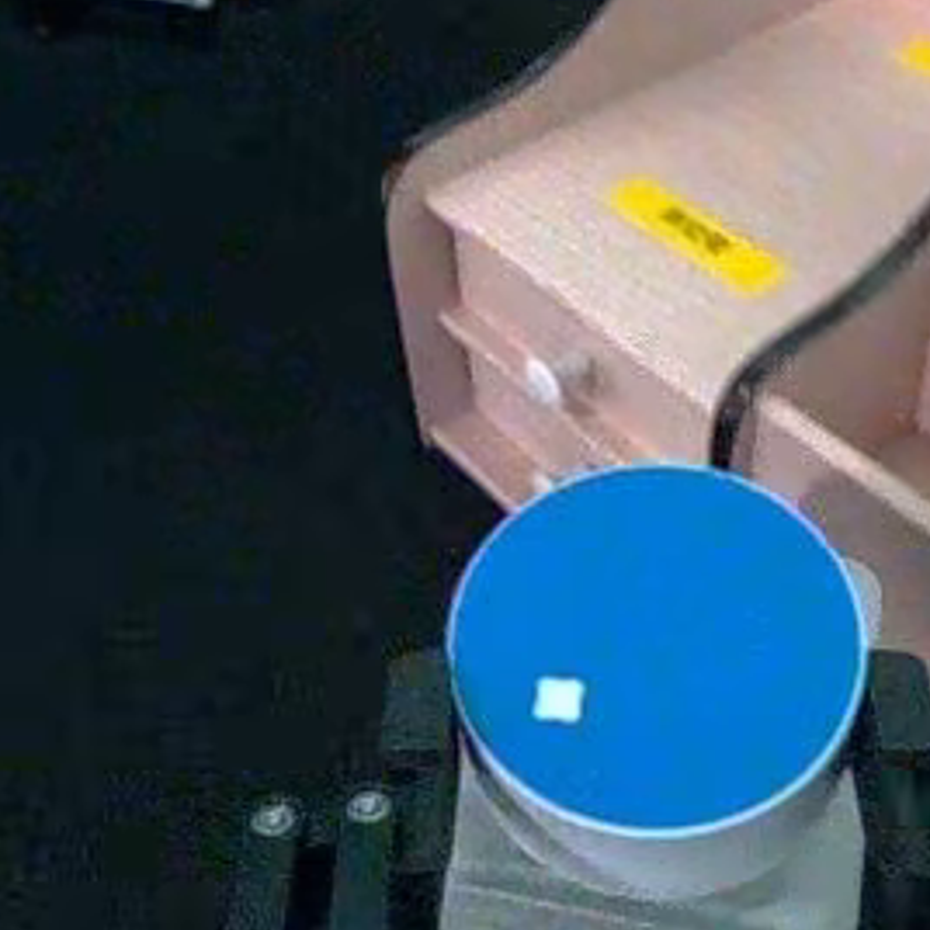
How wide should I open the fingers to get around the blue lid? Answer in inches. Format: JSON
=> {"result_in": 1.7}
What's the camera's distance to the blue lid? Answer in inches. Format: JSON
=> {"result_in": 5.8}
